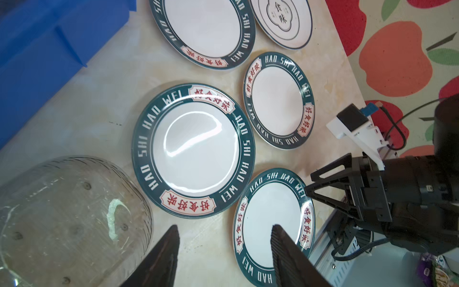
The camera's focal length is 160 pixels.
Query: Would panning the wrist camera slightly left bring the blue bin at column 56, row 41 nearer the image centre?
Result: yes
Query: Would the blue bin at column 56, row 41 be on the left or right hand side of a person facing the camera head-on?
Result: right
